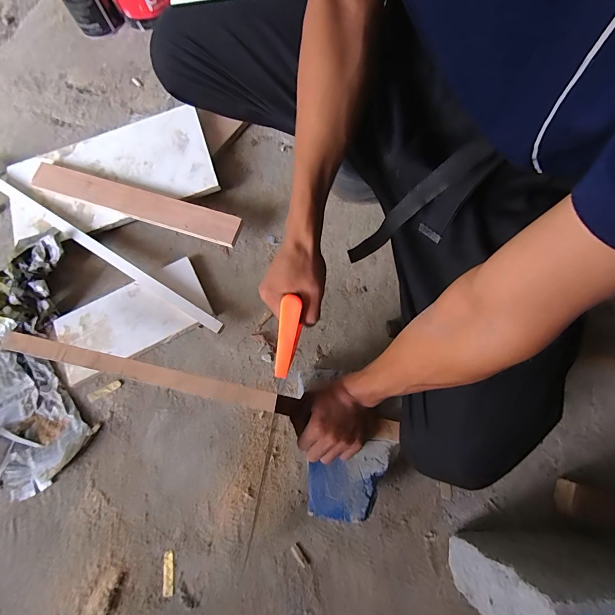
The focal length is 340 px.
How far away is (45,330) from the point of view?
64.4 cm

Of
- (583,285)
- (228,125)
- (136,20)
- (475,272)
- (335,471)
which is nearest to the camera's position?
(583,285)

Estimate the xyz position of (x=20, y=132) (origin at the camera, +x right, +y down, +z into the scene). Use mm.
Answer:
(-669, -409, 813)

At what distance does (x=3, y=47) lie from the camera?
0.957m

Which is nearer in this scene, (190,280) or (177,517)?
(177,517)

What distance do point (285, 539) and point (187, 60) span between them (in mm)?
708

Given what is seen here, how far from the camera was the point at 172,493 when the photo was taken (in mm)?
541

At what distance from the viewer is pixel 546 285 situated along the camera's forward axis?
196mm

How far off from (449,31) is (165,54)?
1.291 ft

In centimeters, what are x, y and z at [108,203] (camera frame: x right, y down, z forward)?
(-39.0, -20.3, 67.4)

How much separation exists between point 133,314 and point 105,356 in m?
0.138

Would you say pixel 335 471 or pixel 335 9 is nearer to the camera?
pixel 335 9

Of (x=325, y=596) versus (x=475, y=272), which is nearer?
(x=475, y=272)

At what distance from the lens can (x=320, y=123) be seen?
35.6 cm

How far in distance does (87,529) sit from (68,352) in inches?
11.10

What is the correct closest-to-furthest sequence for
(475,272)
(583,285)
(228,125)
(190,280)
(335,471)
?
(583,285), (475,272), (335,471), (190,280), (228,125)

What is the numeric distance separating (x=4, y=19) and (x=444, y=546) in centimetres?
171.2

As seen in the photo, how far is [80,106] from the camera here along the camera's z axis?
2.726 feet

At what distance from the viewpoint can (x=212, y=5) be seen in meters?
0.448

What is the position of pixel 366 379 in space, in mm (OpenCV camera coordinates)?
(70, 86, 399)

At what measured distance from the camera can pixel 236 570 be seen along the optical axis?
50.2cm

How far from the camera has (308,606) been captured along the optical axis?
48.3 centimetres

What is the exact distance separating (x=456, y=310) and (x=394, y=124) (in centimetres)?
24.9
